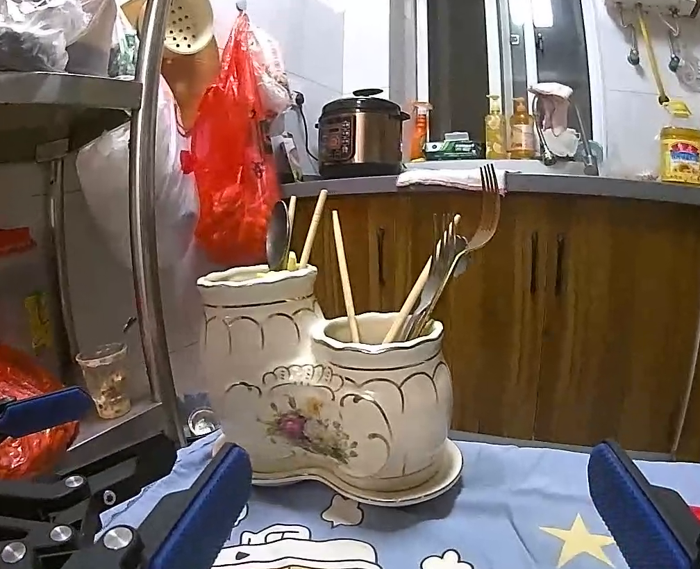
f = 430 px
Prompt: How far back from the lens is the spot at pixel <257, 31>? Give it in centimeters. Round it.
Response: 103 centimeters

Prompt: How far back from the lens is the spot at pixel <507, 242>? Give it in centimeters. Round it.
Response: 97 centimeters

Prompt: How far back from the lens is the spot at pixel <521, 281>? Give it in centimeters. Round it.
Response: 97 centimeters

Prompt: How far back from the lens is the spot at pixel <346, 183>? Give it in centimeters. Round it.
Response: 114 centimeters

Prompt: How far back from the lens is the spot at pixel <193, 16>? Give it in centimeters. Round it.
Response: 88 centimeters

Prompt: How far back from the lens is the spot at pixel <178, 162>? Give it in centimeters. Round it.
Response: 76 centimeters

